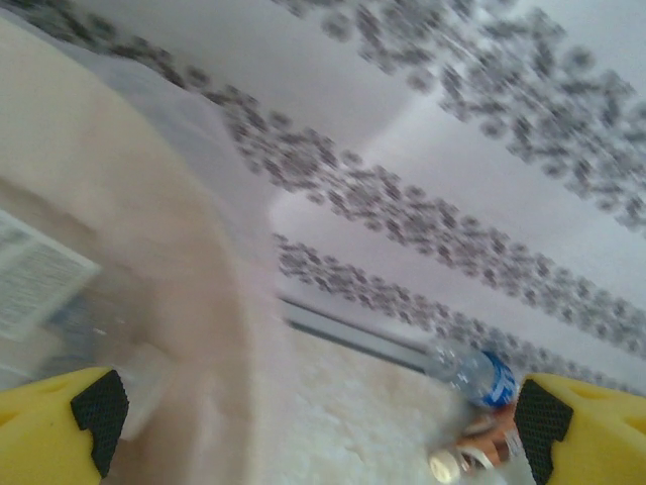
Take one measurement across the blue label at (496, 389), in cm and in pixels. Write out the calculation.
Real span ≈ 6.0 cm
Edges: (494, 407), (501, 361)
Span in pixels = √((501 - 494)² + (407 - 361)²) = 47 px
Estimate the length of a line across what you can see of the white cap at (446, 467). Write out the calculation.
Real span ≈ 3.4 cm
Edges: (430, 467), (459, 467)
Span in pixels = 459 - 430 = 29 px
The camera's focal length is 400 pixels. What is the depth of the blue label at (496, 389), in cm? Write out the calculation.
Distance = focal length × real span / span in pixels = 400 × 6.0 / 47 = 51.1 cm
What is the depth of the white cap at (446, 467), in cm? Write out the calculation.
Distance = focal length × real span / span in pixels = 400 × 3.4 / 29 = 46.9 cm
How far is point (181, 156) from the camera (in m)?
0.144
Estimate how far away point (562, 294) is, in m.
0.404
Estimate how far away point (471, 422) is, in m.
0.527
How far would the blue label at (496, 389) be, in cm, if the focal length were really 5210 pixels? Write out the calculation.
Distance = focal length × real span / span in pixels = 5210 × 6.0 / 47 = 665.1 cm
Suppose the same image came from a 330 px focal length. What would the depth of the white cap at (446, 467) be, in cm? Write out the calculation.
Distance = focal length × real span / span in pixels = 330 × 3.4 / 29 = 38.7 cm
